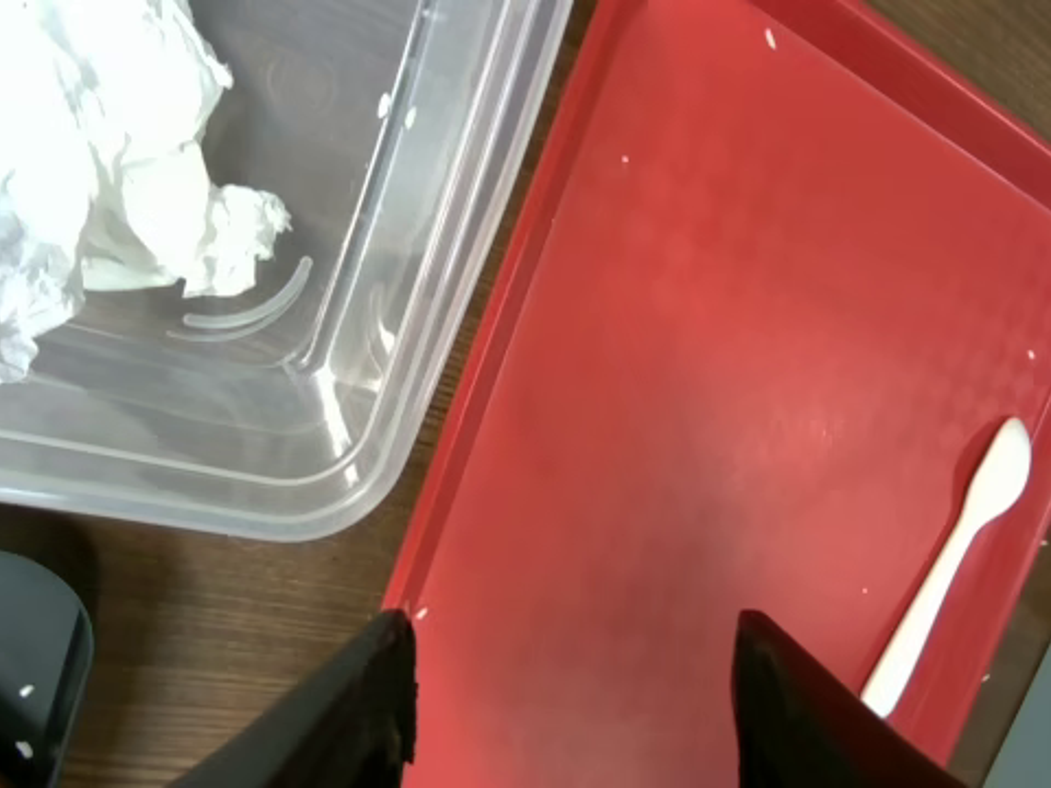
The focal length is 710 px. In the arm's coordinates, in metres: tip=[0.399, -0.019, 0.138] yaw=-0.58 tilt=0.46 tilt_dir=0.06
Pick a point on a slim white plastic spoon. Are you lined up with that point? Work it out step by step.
Slim white plastic spoon: pixel (1003, 471)
Going straight down, the gripper lands at: (409, 419)
Gap right in the image ≈ 0.278 m
Gap up in the image ≈ -0.046 m
Image right, in the arm's axes = (cos(yaw), sin(yaw)) = (cos(-0.58), sin(-0.58)) = (0.836, -0.548)
Image up, in the arm's axes = (-sin(yaw), cos(yaw)) = (0.548, 0.836)
Move = gap right × image right + gap up × image up = 0.278 × (0.836, -0.548) + (-0.046) × (0.548, 0.836) = (0.207, -0.191) m
Goal = tip + move = (0.399, -0.019) + (0.207, -0.191) = (0.606, -0.210) m
Distance to move = √(0.207² + (-0.191)²) = 0.282 m
Lined up (within 0.02 m)? 0.282 ≥ 0.02, so no
